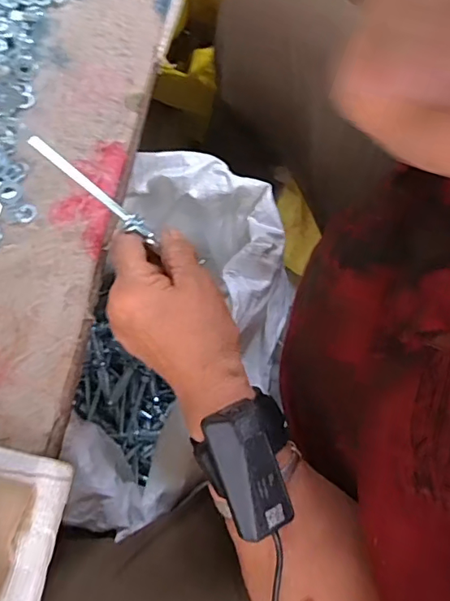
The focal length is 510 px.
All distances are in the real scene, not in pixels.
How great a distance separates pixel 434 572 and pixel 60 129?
372 mm

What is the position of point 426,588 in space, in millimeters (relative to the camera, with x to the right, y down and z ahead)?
(84, 119, 222)

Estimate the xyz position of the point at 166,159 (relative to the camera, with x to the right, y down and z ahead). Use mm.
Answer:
(-58, -139, 492)

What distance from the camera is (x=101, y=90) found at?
401 mm

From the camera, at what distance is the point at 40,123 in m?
0.394

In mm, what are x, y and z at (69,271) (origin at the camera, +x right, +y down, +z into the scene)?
(-109, -21, 358)

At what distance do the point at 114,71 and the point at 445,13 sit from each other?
0.337 metres

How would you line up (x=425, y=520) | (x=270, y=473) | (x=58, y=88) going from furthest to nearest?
1. (x=58, y=88)
2. (x=270, y=473)
3. (x=425, y=520)

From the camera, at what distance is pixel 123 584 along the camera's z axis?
12.97 inches

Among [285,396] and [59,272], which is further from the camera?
[285,396]

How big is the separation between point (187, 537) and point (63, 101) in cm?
33.9

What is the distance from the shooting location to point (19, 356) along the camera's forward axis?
34.1 centimetres

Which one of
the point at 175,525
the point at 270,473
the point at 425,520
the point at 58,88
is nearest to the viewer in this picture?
the point at 425,520

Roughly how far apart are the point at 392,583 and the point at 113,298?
21.4 cm

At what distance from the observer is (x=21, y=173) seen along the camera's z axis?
1.243 feet

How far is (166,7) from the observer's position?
0.427 meters

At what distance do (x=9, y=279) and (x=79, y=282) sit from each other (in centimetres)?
4.9

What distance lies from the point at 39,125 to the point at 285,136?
0.294 metres

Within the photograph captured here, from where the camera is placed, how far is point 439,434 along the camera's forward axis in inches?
9.18

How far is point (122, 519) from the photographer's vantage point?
15.49 inches

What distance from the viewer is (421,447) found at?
0.774 feet

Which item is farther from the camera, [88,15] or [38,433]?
[88,15]

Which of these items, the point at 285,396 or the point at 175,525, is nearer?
the point at 175,525
